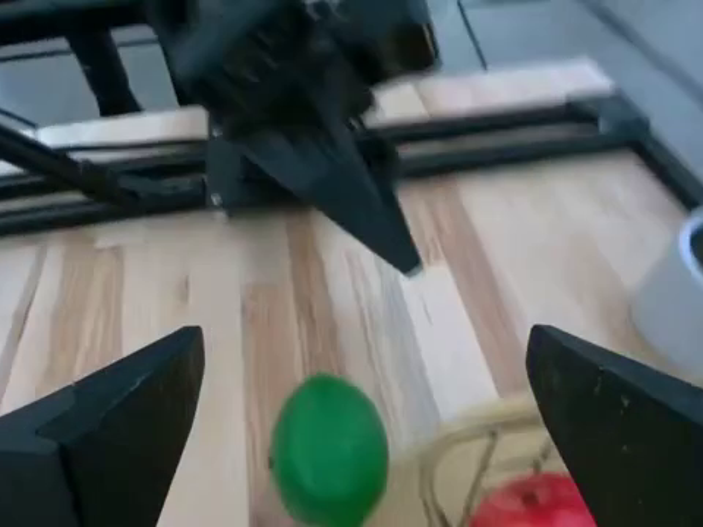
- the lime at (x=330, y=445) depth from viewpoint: 25.4 centimetres
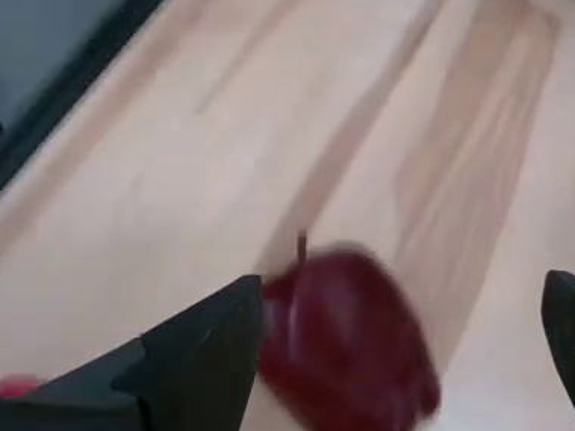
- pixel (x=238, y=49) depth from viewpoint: 29.0 centimetres
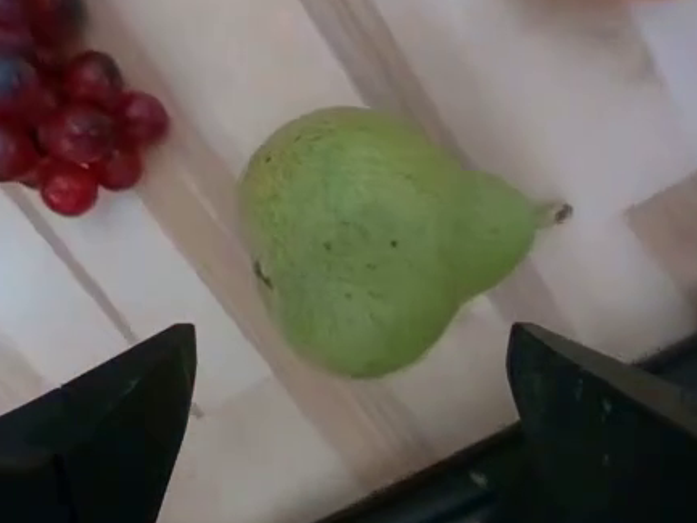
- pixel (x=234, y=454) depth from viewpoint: 22.0 centimetres
